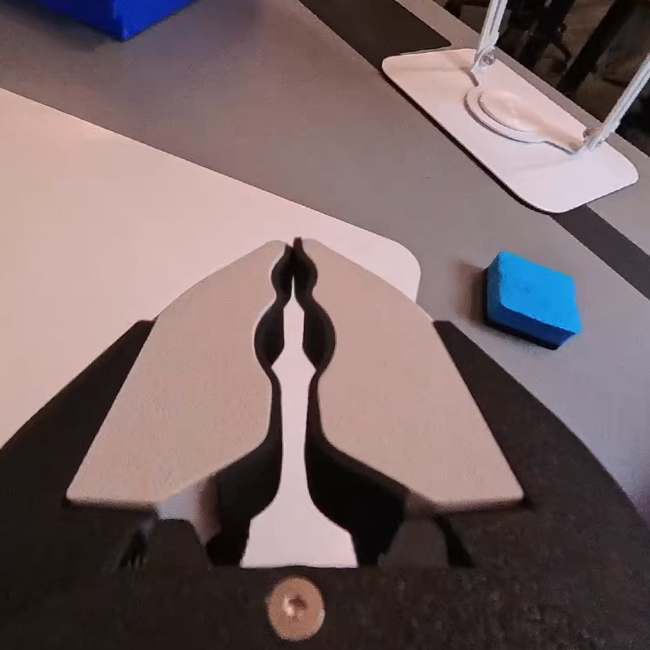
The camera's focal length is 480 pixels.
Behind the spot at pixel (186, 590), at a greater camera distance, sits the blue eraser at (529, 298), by 0.235 m.
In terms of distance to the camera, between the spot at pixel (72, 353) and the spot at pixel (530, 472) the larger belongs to the spot at pixel (72, 353).
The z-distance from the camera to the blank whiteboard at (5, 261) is 0.229 m.
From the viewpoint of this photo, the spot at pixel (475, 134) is 0.410 m away.
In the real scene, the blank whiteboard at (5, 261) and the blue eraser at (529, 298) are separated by 0.289 m, point to point.
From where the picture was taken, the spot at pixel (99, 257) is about 0.246 m away.
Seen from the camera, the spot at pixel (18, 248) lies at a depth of 0.235 m.
